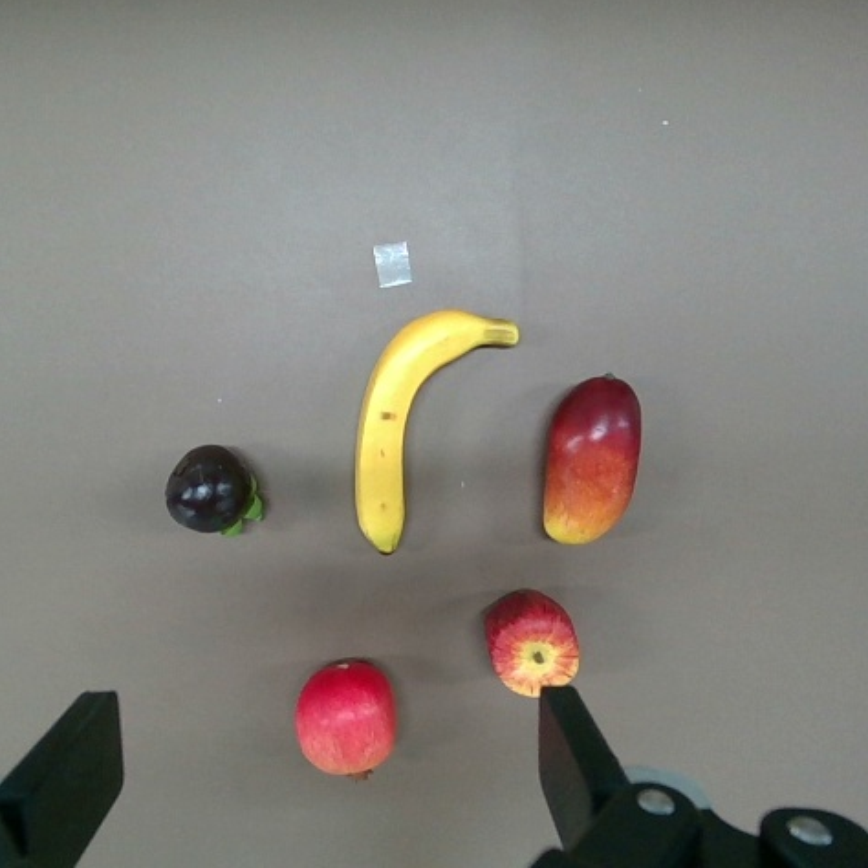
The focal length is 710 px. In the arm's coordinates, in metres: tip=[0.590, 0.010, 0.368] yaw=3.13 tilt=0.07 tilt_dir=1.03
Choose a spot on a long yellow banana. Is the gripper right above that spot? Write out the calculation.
Long yellow banana: pixel (392, 418)
Going straight down, the gripper lands at: (382, 452)
Offset right in the picture ≈ 0.008 m
Offset up in the picture ≈ 0.024 m
Picture right, in the arm's axes = (cos(yaw), sin(yaw)) = (cos(3.13), sin(3.13)) = (-1.000, 0.012)
Picture up, in the arm's axes = (-sin(yaw), cos(yaw)) = (-0.012, -1.000)
Move = offset right × picture right + offset up × picture up = 0.008 × (-1.000, 0.012) + 0.024 × (-0.012, -1.000) = (-0.008, -0.024) m
Target = tip + move = (0.590, 0.010) + (-0.008, -0.024) = (0.582, -0.014) m
Distance to move = √((-0.008)² + (-0.024)²) = 0.025 m
Lined up (within 0.02 m)? 0.025 ≥ 0.02, so no
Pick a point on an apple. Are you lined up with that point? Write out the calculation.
Apple: pixel (531, 640)
Going straight down, the gripper lands at: (382, 452)
Offset right in the picture ≈ 0.103 m
Offset up in the picture ≈ -0.131 m
Picture right, in the arm's axes = (cos(yaw), sin(yaw)) = (cos(3.13), sin(3.13)) = (-1.000, 0.012)
Picture up, in the arm's axes = (-sin(yaw), cos(yaw)) = (-0.012, -1.000)
Move = offset right × picture right + offset up × picture up = 0.103 × (-1.000, 0.012) + (-0.131) × (-0.012, -1.000) = (-0.101, 0.132) m
Target = tip + move = (0.590, 0.010) + (-0.101, 0.132) = (0.489, 0.142) m
Distance to move = √((-0.101)² + 0.132²) = 0.166 m
Lined up (within 0.02 m)? 0.166 ≥ 0.02, so no
